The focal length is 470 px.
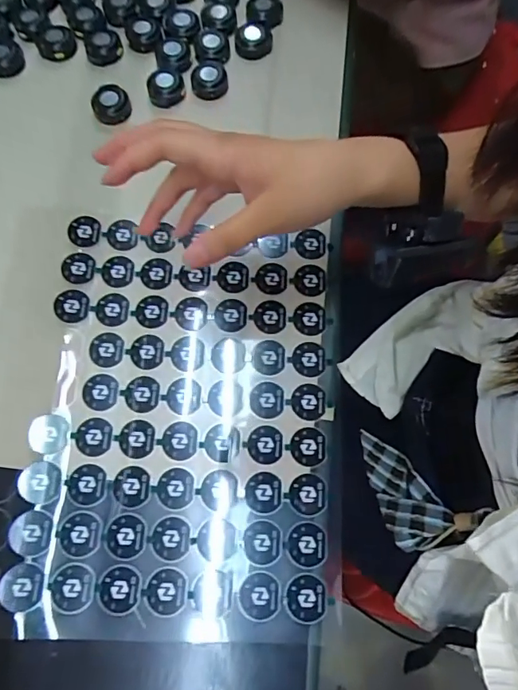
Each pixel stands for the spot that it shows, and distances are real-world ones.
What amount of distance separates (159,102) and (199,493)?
0.980 feet

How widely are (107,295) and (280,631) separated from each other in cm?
24.0

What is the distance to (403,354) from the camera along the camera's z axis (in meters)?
0.422

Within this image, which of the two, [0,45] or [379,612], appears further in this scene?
[379,612]

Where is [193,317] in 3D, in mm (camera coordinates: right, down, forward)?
(-45, -19, 327)

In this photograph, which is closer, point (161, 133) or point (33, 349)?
point (161, 133)

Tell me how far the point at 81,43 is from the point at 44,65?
37 mm

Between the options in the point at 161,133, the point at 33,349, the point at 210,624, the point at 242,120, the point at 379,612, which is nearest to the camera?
the point at 161,133

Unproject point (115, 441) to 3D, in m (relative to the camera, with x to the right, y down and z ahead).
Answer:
(-0.092, 0.062, 0.302)

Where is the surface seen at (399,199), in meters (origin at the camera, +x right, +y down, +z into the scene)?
(0.083, -0.086, 0.279)

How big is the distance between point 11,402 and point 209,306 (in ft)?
0.469

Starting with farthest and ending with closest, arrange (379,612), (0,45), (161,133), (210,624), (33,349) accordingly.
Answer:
1. (379,612)
2. (0,45)
3. (33,349)
4. (210,624)
5. (161,133)

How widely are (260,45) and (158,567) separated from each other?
0.390 m

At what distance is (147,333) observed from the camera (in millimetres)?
324

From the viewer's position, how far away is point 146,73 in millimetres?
386

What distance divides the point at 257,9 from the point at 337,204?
0.249m

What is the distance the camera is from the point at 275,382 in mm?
315

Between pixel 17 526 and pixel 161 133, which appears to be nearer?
pixel 161 133

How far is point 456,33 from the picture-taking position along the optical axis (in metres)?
0.549

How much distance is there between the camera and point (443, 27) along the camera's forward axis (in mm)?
535

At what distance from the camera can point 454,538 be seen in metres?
0.362

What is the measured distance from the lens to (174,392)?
0.313 metres

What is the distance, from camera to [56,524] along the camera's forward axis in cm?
28.5
